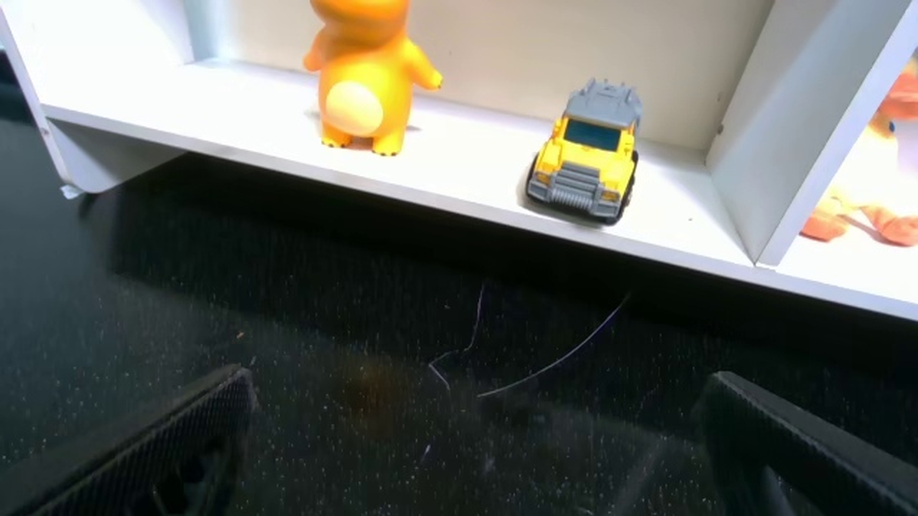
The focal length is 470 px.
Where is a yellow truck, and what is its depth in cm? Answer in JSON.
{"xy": [584, 165], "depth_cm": 27.3}
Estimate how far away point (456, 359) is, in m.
0.31
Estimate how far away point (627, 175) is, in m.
0.27
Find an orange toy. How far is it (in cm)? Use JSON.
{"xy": [365, 55], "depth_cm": 30.3}
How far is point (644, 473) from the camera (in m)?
0.25
